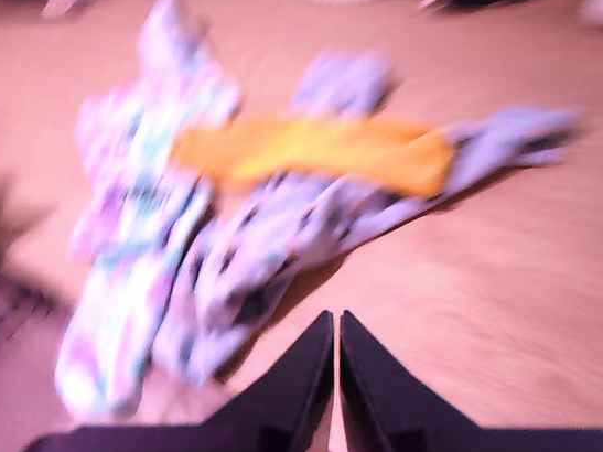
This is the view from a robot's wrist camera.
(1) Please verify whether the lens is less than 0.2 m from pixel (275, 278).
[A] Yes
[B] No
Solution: [B] No
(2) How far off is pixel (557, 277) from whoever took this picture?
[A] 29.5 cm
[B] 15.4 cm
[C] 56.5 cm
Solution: [A] 29.5 cm
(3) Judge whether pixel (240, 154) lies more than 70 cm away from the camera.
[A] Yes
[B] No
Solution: [B] No
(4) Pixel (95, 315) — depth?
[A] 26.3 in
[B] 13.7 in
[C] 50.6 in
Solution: [B] 13.7 in
